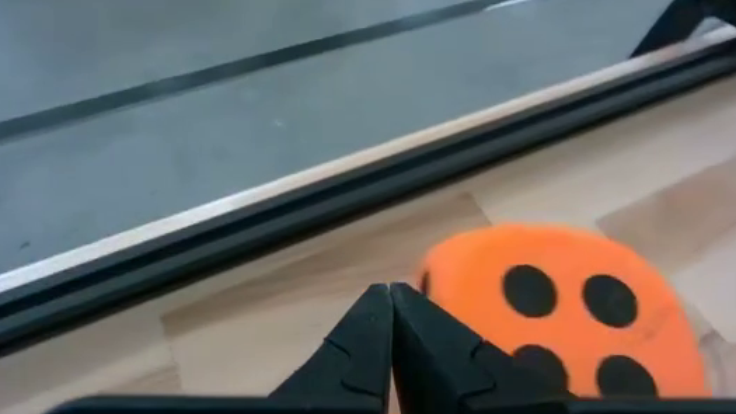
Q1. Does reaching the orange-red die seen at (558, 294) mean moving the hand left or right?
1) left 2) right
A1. 2)

